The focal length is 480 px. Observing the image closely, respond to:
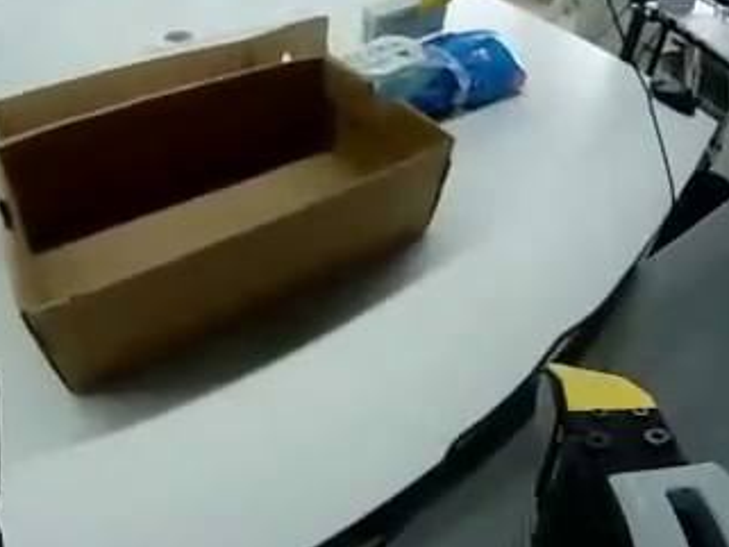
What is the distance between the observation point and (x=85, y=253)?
31.4 centimetres

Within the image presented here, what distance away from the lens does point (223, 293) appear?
0.877 feet

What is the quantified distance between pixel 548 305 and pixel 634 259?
0.127 m

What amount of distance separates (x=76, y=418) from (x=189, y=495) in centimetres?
8.2

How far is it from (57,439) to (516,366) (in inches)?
11.55

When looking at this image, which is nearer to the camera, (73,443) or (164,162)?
(73,443)

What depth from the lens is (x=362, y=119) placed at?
39.4 centimetres

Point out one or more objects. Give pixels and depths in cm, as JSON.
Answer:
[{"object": "box", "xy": [221, 200], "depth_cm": 37.6}]

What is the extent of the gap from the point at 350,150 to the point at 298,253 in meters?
0.172

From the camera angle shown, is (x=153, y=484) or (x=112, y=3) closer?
(x=153, y=484)

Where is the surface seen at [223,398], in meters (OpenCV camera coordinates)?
(-0.080, 0.077, 0.274)

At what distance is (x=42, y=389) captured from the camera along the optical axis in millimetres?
245

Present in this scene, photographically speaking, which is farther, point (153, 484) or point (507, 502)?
point (507, 502)

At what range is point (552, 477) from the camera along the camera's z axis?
0.088 m

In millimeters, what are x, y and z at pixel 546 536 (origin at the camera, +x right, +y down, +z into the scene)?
(39, 55, 83)

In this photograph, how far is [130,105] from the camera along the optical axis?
0.974ft

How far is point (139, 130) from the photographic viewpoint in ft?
1.029

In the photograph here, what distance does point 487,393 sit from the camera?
0.306m
